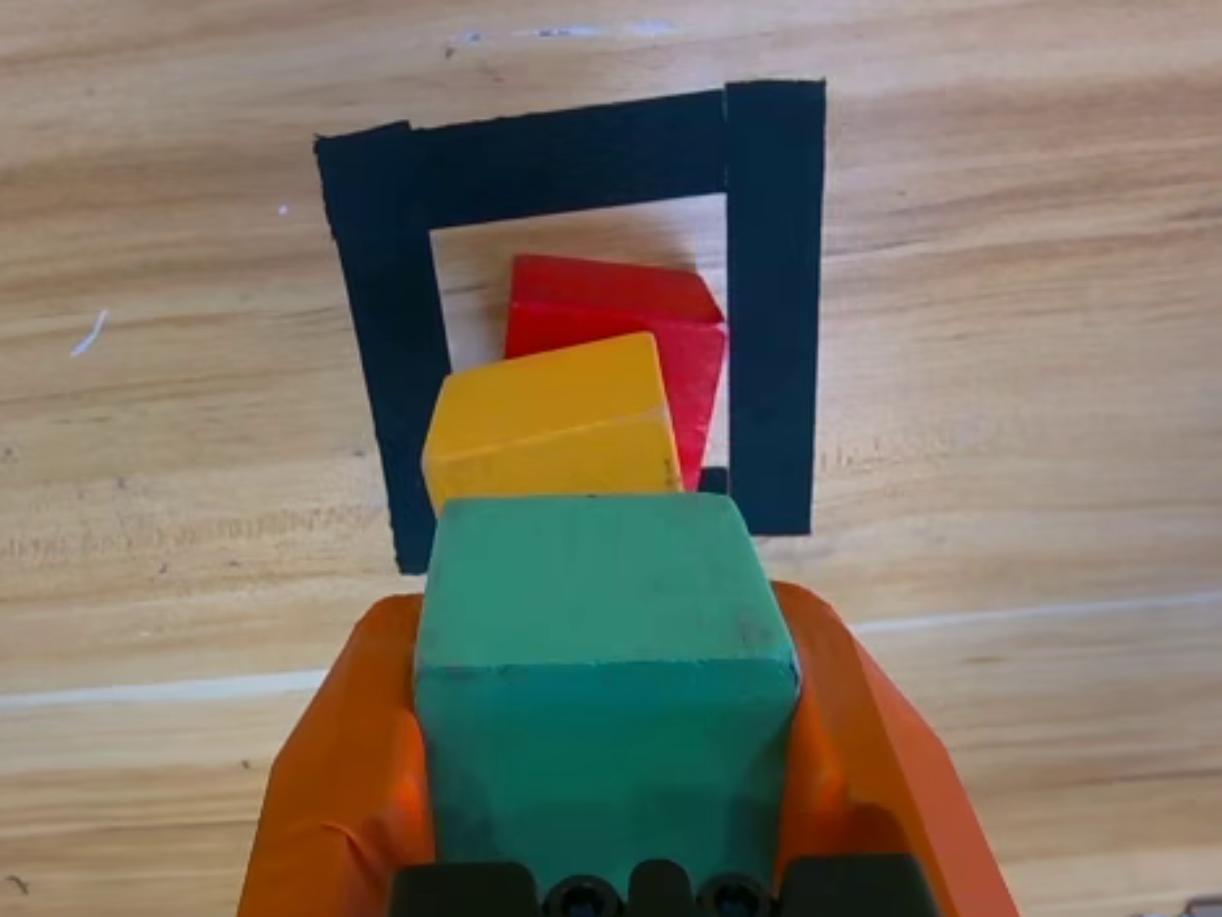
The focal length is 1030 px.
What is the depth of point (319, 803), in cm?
10.0
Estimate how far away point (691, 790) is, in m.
0.114
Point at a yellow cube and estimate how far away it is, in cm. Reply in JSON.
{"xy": [556, 423], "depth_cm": 15.5}
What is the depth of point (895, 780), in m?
0.098
